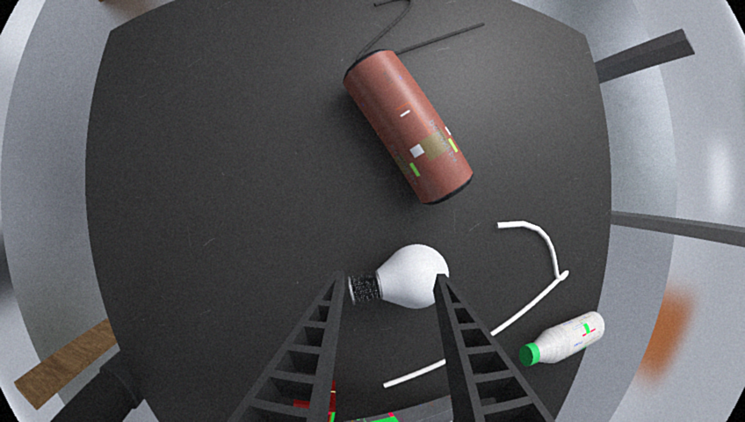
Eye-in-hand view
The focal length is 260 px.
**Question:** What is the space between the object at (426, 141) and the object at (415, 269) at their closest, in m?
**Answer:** 0.04 m.

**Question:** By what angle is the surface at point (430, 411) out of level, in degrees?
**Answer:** 89°.

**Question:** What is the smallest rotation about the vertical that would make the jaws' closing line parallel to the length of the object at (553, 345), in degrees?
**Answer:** 2°.

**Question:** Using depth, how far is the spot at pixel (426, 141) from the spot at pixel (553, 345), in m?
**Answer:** 0.30 m.

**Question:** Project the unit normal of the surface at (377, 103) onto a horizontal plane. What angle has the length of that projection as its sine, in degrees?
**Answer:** 45°.

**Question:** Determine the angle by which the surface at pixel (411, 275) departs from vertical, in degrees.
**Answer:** 57°.

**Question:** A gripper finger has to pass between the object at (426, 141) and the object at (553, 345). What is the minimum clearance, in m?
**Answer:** 0.23 m.

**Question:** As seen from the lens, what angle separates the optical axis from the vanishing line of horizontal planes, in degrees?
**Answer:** 81°.

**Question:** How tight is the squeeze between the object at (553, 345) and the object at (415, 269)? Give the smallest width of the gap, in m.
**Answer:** 0.17 m.

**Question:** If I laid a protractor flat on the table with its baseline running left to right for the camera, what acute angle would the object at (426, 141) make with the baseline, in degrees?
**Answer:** 56°.

